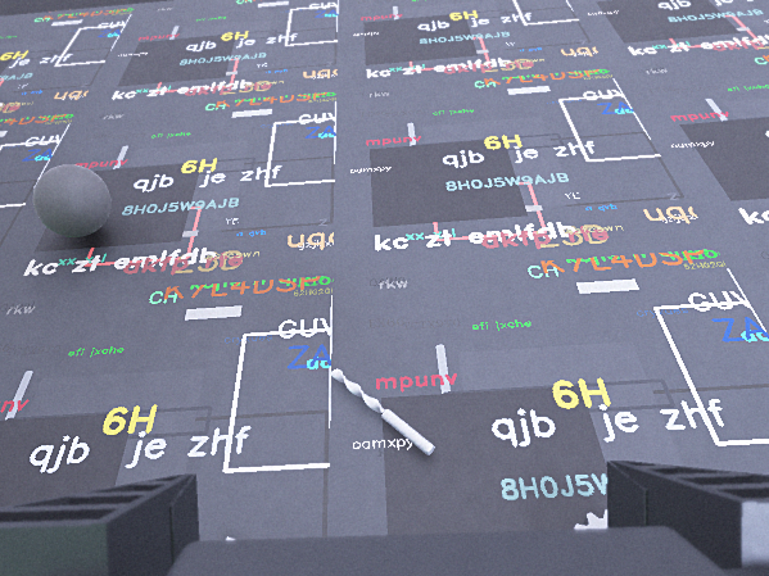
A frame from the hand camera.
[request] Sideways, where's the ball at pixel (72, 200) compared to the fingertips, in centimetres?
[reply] Left by 16.1 cm
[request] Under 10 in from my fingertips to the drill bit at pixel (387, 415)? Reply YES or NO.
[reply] YES
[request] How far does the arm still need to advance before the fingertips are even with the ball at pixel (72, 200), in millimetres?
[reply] 192 mm
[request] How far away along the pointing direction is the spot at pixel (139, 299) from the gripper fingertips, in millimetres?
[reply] 176 mm
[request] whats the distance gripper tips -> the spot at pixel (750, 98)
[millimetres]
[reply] 393 mm
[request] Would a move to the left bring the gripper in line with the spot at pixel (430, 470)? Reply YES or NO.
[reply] NO
